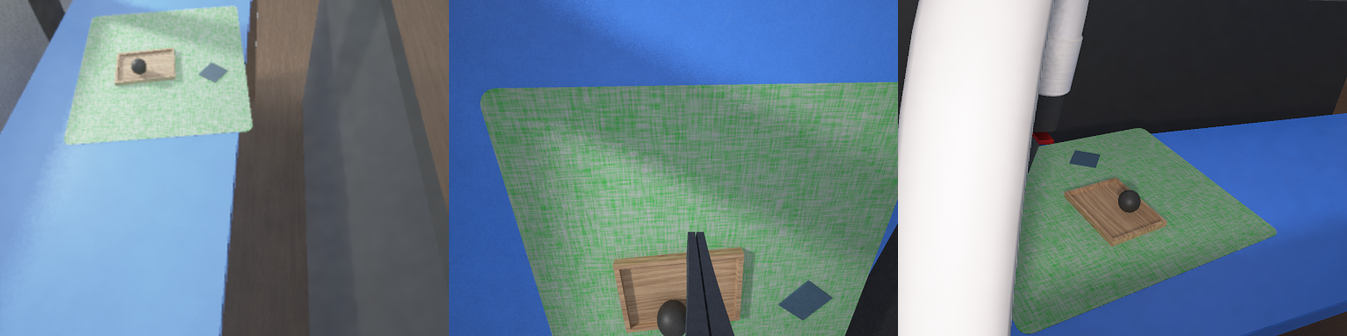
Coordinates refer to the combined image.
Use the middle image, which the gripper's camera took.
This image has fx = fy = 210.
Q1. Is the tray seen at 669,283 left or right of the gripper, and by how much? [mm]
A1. Probably 15 millimeters to the left.

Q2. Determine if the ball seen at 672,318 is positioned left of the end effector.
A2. Yes

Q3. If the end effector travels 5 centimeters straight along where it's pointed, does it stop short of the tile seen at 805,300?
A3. Yes

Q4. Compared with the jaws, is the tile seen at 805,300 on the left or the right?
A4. Looks like right.

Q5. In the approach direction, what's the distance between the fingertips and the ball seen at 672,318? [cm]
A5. The ball seen at 672,318: 6.4 centimeters.

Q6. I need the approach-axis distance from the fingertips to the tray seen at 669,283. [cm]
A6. That'd be 9.7 centimeters.

